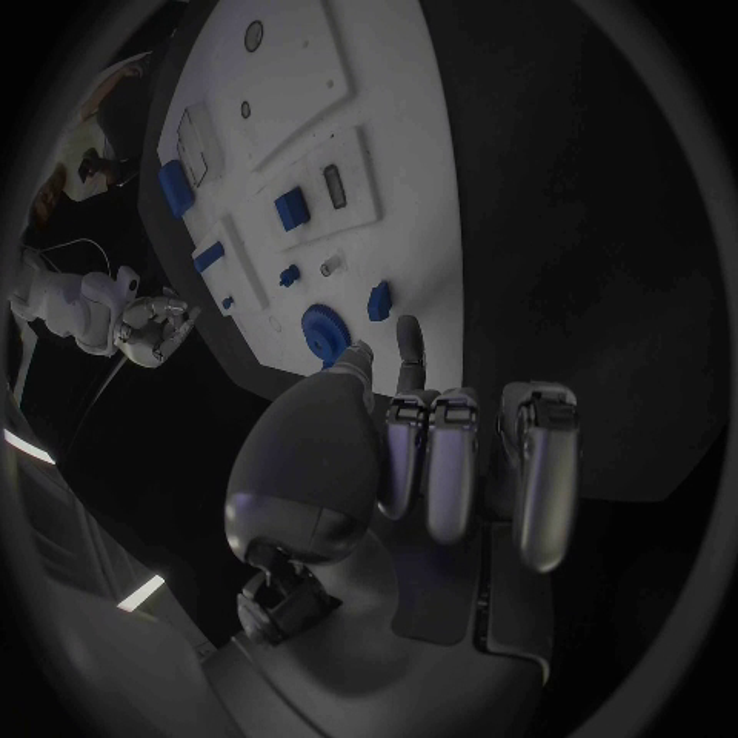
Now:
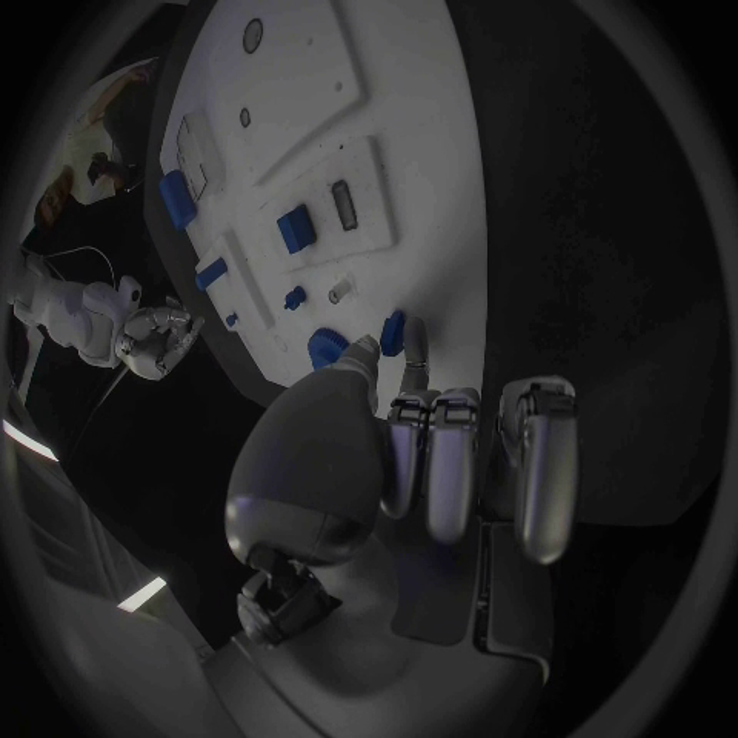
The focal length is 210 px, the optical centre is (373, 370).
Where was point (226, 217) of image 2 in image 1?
[224, 203]
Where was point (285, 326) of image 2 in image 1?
[279, 306]
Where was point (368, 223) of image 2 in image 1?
[355, 201]
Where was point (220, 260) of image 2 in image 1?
[217, 244]
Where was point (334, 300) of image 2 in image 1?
[326, 273]
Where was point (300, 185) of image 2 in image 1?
[295, 169]
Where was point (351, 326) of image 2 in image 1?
[341, 299]
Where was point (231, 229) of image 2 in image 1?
[229, 214]
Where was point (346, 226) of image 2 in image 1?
[336, 205]
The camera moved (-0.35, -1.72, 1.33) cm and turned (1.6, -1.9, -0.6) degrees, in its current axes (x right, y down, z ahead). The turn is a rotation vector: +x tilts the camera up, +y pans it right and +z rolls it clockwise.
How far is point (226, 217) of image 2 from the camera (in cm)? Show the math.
Match in image 1: (224, 203)
Lens distortion: too large to triangulate
Depth by eye ≈ 16.7 cm
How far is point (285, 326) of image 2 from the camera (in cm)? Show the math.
Match in image 1: (279, 306)
Lens distortion: too large to triangulate
Depth by eye ≈ 23.1 cm
